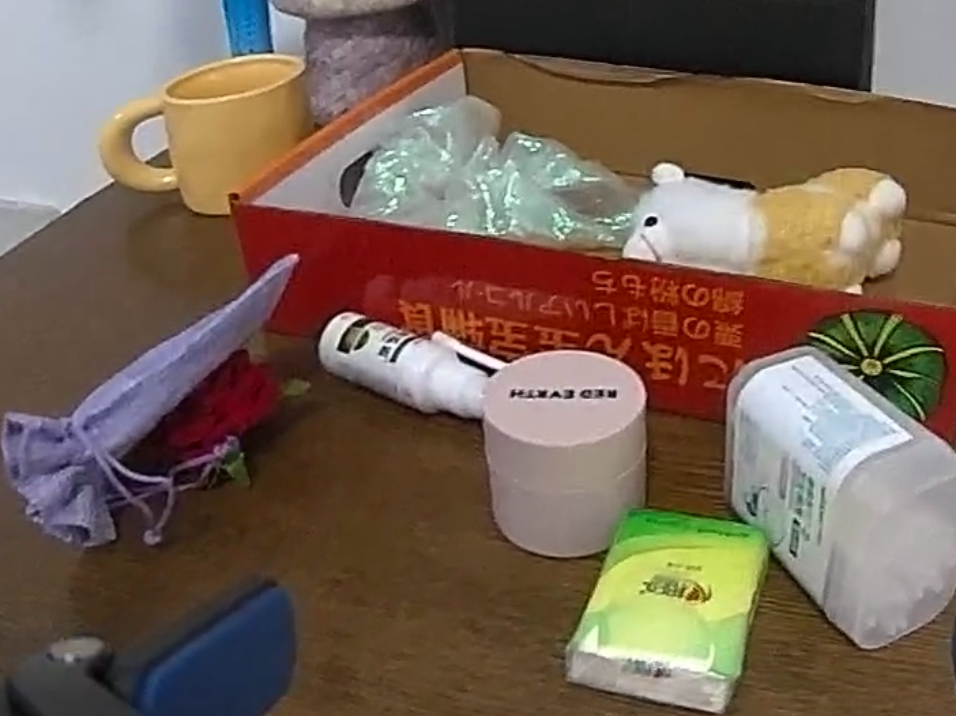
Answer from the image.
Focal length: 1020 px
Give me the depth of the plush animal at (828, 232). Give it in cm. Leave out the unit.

44.4

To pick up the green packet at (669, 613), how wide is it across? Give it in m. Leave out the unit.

0.048

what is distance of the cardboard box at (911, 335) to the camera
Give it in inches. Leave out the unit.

14.1

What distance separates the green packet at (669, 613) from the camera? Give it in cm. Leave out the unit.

29.9

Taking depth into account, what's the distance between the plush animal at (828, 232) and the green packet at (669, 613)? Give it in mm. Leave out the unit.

210

